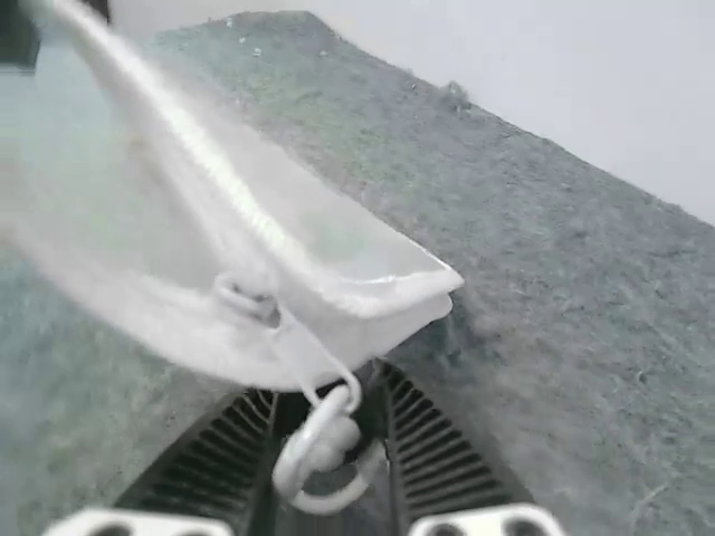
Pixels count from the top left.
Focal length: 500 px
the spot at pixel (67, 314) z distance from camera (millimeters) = 242
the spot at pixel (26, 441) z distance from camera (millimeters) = 194
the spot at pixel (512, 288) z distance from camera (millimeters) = 298
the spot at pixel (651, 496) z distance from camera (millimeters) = 213
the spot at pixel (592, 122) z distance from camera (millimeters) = 415
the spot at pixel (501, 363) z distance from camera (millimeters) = 255
